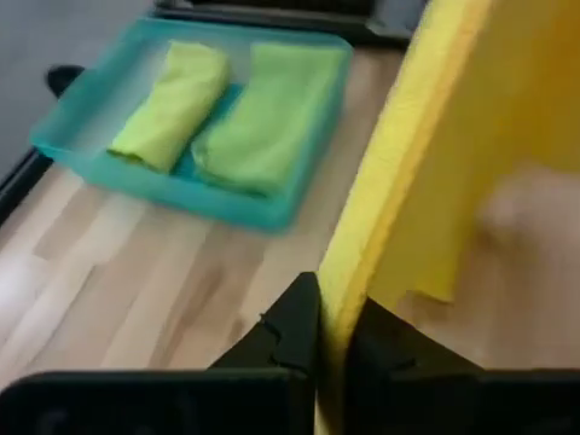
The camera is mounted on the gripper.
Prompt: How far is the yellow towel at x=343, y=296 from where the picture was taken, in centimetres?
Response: 7.7 cm.

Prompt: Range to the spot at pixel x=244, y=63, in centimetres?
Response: 42.0 cm.

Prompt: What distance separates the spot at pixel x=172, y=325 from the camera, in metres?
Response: 0.305 m.

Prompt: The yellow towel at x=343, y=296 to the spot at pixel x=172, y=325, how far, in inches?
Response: 10.2 in.

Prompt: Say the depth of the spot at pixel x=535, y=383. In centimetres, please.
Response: 3.5 cm.

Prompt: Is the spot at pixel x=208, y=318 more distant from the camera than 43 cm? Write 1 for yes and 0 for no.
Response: 0

